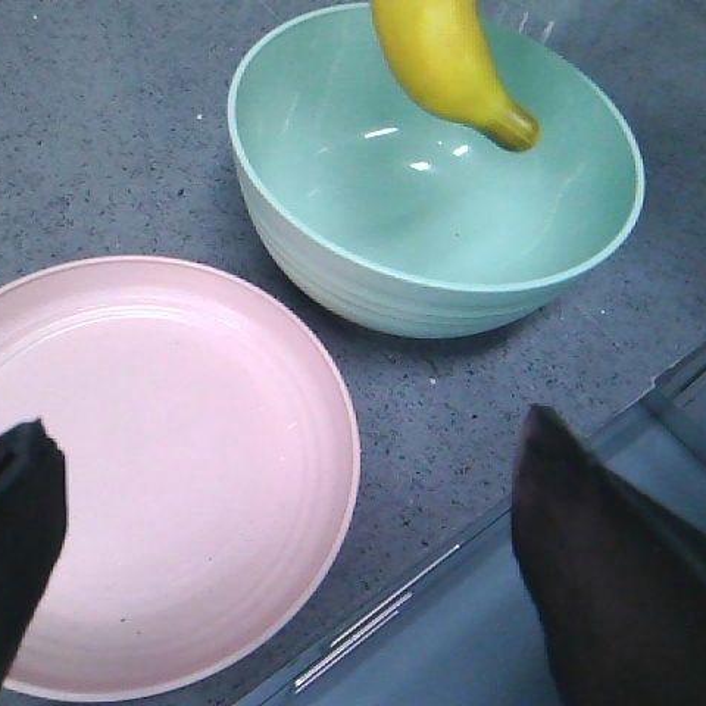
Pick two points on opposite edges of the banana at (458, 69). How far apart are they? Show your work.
Actual size ≈ 3.3 cm
Endpoints: (409, 95), (490, 53)
Size in pixels = √((490 − 409)² + (95 − 53)²) = 91 px
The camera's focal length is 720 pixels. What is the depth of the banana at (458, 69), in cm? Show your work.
Depth = focal length × actual size ÷ size in pixels = 720 × 3.3 ÷ 91 = 26.1 cm
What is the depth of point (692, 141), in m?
0.51
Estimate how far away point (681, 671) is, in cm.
7.1
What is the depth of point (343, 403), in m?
0.33
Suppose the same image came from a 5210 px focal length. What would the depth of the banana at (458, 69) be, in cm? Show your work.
Depth = focal length × actual size ÷ size in pixels = 5210 × 3.3 ÷ 91 = 188.9 cm
